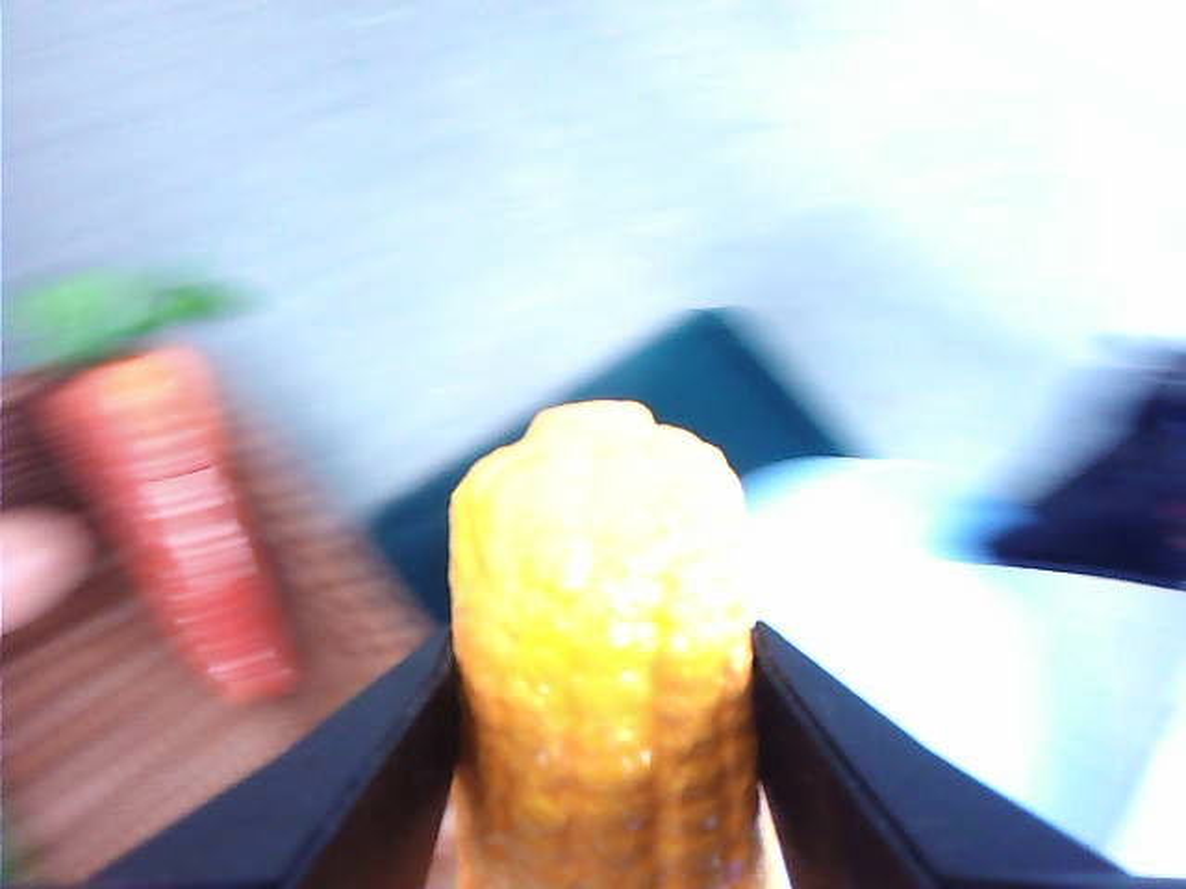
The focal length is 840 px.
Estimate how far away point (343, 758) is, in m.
0.085
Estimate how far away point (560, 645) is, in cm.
9.0
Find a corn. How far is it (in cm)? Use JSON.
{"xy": [603, 639], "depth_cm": 8.9}
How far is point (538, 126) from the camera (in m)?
0.548
